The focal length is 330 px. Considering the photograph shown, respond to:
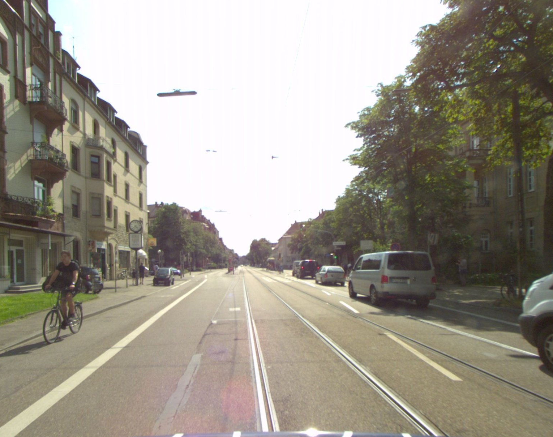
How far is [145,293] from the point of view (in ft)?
64.0

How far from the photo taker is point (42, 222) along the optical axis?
57.7ft

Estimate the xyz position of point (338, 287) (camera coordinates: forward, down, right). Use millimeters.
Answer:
(22342, 4734, 4053)

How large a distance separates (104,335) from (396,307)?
32.5ft

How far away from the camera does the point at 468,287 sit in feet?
66.3

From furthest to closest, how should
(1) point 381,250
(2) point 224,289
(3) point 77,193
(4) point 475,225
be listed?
1. (1) point 381,250
2. (4) point 475,225
3. (3) point 77,193
4. (2) point 224,289

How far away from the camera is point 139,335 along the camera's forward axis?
743 cm

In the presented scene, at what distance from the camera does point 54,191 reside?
20511 mm

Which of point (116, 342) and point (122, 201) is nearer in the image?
point (116, 342)

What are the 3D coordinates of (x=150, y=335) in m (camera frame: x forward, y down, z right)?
(7.40, 2.85, -3.08)

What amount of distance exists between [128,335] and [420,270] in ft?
33.6

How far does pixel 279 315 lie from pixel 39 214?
1682 centimetres

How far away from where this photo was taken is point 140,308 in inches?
498

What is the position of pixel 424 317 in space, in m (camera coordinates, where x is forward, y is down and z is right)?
(10.19, 3.02, 4.40)

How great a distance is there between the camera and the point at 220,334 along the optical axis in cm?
750

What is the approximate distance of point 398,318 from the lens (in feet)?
31.7

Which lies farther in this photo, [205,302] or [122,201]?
[122,201]

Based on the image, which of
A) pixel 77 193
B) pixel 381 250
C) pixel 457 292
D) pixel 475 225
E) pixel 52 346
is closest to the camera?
pixel 52 346

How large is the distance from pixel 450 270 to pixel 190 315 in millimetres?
18020

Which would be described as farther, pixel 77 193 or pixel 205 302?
pixel 77 193

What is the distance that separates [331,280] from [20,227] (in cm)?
1919

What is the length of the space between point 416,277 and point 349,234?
3788 cm

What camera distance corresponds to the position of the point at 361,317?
395 inches
